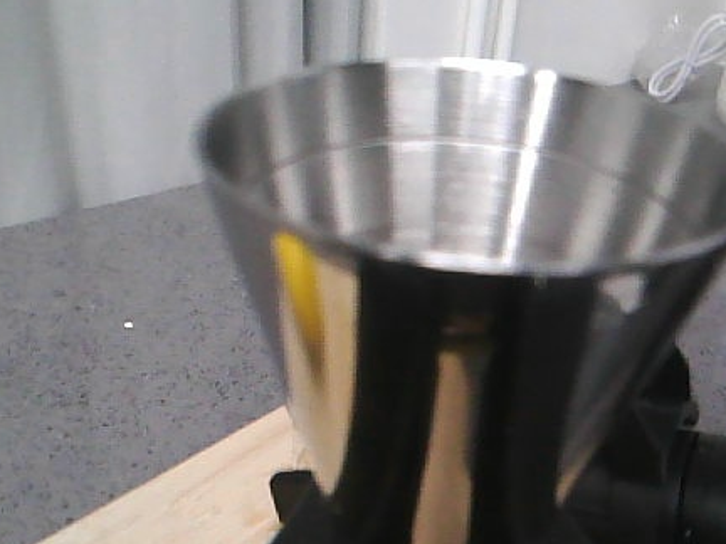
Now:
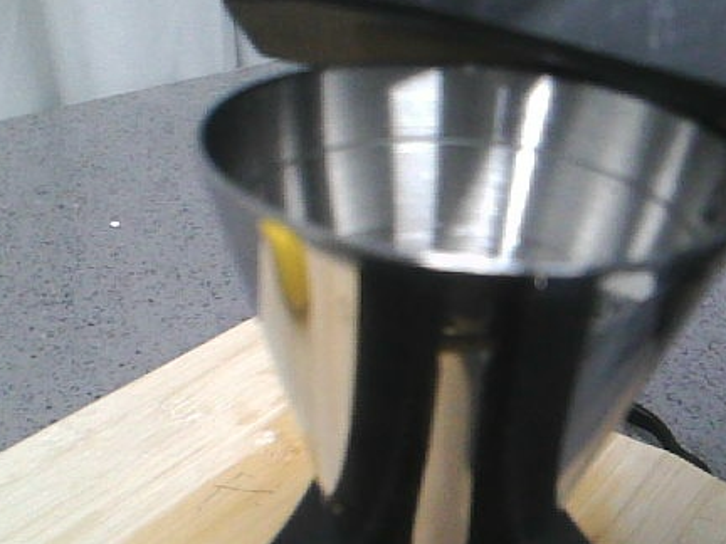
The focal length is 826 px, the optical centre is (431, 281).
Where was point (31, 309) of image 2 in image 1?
[49, 409]
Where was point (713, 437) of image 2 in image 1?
hidden
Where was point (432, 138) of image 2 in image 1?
moved
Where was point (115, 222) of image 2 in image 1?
[129, 323]
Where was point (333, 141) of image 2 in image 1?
moved
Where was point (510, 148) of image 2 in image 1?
moved
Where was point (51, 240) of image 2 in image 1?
[68, 342]
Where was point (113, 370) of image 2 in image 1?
[126, 469]
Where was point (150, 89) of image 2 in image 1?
[163, 193]
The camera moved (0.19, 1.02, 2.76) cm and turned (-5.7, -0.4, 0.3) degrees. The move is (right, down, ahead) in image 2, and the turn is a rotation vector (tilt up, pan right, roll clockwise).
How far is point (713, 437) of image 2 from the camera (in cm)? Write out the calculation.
Same point in image 1: hidden, so can't triangulate
Depth: about 36.2 cm
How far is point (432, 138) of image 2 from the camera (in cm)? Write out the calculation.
Same point in image 1: it moved, so can't triangulate
Depth: about 10.3 cm
